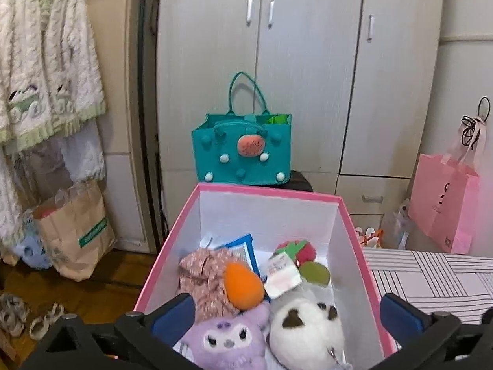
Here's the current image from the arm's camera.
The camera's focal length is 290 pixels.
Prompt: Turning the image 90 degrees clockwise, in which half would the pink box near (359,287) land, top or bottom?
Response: bottom

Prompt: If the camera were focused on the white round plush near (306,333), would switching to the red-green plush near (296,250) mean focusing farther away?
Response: yes

